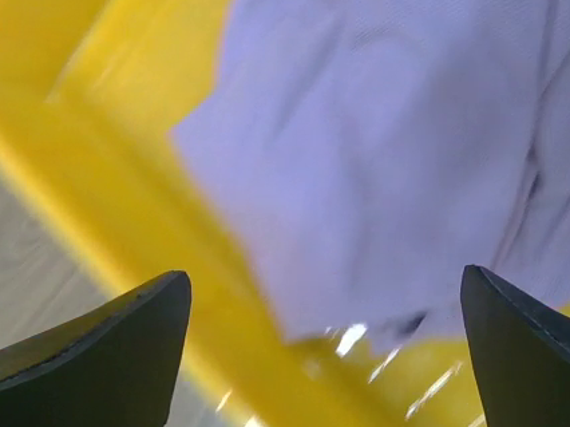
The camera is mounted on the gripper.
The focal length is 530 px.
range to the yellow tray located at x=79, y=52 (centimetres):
30
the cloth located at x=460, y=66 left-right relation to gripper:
right
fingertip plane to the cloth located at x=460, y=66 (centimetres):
10
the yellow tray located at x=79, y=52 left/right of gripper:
left
